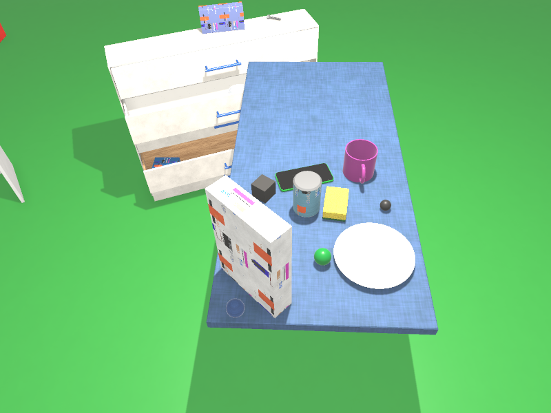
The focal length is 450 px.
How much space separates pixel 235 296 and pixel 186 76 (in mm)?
1114

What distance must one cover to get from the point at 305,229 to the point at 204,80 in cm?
98.6

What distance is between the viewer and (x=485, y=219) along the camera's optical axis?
6.898ft

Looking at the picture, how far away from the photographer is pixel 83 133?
260.0 centimetres

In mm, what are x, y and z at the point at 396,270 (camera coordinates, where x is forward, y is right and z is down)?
(1080, 292, 156)

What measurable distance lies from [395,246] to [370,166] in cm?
25.0

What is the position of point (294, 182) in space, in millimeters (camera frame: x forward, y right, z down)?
(1145, 49, -61)

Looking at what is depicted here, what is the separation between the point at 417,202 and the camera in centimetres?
218.7

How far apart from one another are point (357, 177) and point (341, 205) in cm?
13.1

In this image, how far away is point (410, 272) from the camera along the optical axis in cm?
106.6

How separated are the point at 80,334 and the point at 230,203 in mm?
1244

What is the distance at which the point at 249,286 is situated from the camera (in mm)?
1018

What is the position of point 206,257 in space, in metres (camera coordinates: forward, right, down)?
(1.998, -0.307, 0.230)

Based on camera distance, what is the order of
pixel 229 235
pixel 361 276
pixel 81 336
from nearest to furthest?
pixel 229 235 < pixel 361 276 < pixel 81 336

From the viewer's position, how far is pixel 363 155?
4.348ft

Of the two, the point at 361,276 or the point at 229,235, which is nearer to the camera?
the point at 229,235

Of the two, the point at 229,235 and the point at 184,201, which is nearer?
the point at 229,235

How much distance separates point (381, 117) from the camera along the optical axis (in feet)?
4.880

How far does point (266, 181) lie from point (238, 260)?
12.69 inches

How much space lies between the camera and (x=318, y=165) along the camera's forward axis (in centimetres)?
132.9

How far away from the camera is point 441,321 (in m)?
1.768

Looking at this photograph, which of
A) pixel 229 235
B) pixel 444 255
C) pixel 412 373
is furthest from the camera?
pixel 444 255

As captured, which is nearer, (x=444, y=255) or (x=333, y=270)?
(x=333, y=270)
